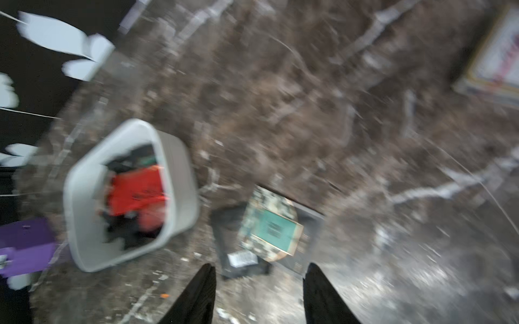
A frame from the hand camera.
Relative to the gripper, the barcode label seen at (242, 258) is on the left.
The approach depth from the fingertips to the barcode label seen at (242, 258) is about 0.11 meters.
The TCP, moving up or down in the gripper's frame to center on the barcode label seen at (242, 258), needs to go 0.13 meters down.
